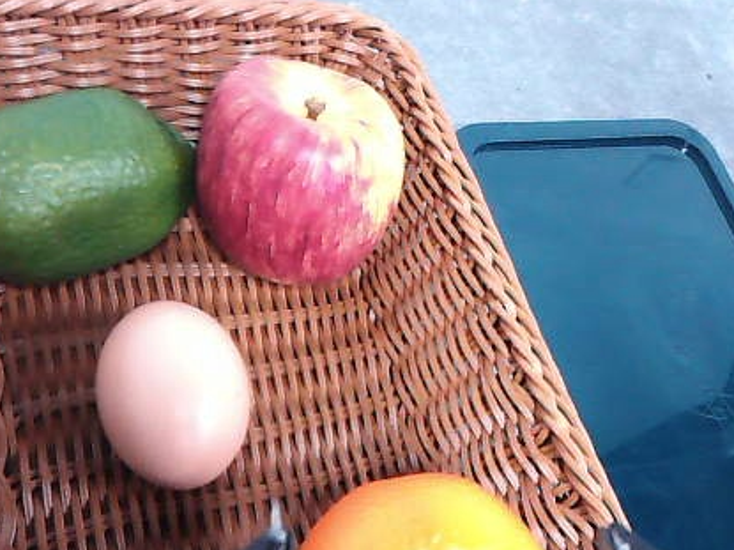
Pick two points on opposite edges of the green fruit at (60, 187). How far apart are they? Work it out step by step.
Physical size ≈ 5.4 cm
Opposite edges: (39, 99), (81, 273)
Apparent size = sqrt((81 - 39)^2 + (273 - 99)^2) = 179 px
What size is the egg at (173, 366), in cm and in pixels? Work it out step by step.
Physical size ≈ 5.7 cm
Opposite edges: (173, 301), (173, 487)
Apparent size = 487 - 301 = 186 px
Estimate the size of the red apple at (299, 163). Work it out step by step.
Physical size ≈ 7.6 cm
Opposite edges: (277, 280), (319, 67)
Apparent size = sqrt((319 - 277)^2 + (280 - 67)^2) = 217 px
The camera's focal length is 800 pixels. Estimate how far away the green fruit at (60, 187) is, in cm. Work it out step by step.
Distance = focal length * physical size / apparent size = 800 * 5.4 / 179 = 24.1 cm
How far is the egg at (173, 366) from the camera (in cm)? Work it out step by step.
Distance = focal length * physical size / apparent size = 800 * 5.7 / 186 = 24.5 cm
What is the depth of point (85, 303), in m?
0.280
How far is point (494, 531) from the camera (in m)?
0.223
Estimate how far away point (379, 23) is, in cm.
31.8
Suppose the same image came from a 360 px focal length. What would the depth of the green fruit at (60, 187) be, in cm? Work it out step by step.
Distance = focal length * physical size / apparent size = 360 * 5.4 / 179 = 10.9 cm
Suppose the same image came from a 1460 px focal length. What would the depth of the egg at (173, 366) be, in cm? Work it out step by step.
Distance = focal length * physical size / apparent size = 1460 * 5.7 / 186 = 44.7 cm
